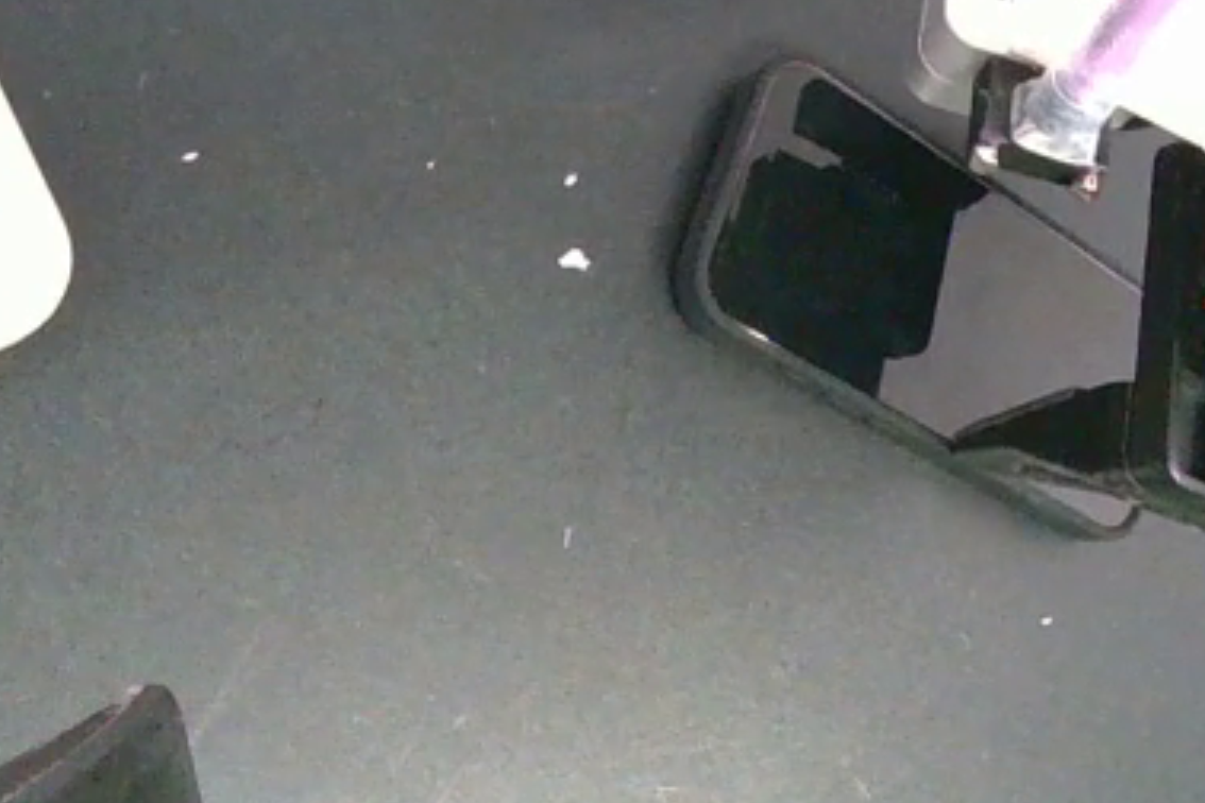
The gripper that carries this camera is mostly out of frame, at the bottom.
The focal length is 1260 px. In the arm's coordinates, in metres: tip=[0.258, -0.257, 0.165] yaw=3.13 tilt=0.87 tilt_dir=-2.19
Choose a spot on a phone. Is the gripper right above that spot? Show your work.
Phone: pixel (849, 253)
Going straight down, the gripper lands at: (250, 692)
Gap right in the image ≈ 0.131 m
Gap up in the image ≈ 0.103 m
Image right, in the arm's axes = (cos(yaw), sin(yaw)) = (cos(3.13), sin(3.13)) = (-1.000, 0.012)
Image up, in the arm's axes = (-sin(yaw), cos(yaw)) = (-0.012, -1.000)
Move = gap right × image right + gap up × image up = 0.131 × (-1.000, 0.012) + 0.103 × (-0.012, -1.000) = (-0.132, -0.101) m
New position = tip + move = (0.258, -0.257) + (-0.132, -0.101) = (0.126, -0.358) m
Distance to move = √((-0.132)² + (-0.101)²) = 0.166 m
Lined up (within 0.02 m)? 0.166 ≥ 0.02, so no
